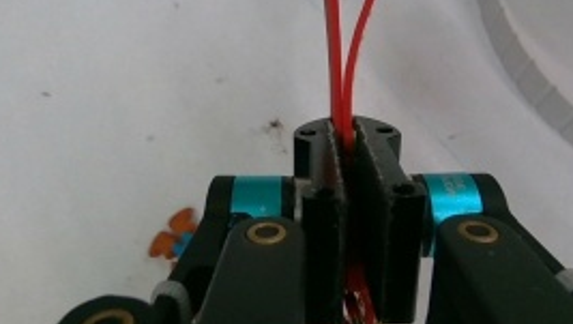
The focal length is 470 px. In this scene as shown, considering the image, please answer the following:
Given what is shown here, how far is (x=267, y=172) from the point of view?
0.153 metres

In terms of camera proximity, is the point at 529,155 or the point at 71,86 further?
the point at 71,86

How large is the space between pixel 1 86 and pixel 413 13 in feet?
0.515

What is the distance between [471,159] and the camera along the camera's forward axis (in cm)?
14.5

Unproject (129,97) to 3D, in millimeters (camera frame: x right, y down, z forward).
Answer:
(-57, -23, 169)

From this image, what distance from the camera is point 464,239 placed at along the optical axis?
68 mm

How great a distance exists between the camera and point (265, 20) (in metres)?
0.171

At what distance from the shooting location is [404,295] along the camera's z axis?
7.9 cm

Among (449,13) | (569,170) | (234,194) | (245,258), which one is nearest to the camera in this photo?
(245,258)

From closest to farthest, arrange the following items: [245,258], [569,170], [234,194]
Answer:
[245,258] → [234,194] → [569,170]

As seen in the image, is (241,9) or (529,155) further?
(241,9)

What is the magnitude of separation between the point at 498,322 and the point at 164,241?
0.116 metres

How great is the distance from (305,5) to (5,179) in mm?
124

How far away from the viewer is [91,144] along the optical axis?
0.542ft

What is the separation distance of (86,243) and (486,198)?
126 mm

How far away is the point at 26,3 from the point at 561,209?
210 mm

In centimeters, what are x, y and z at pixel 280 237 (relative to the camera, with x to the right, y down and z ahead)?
(-0.1, 1.1, 6.7)

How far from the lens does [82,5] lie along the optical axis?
0.607 feet

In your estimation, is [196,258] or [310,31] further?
[310,31]

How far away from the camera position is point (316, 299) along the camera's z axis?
79mm

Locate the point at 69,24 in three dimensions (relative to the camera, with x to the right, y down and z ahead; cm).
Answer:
(-8.6, -5.4, 18.3)

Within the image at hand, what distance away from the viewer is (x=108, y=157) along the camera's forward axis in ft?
0.533

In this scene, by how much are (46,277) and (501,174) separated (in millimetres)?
147
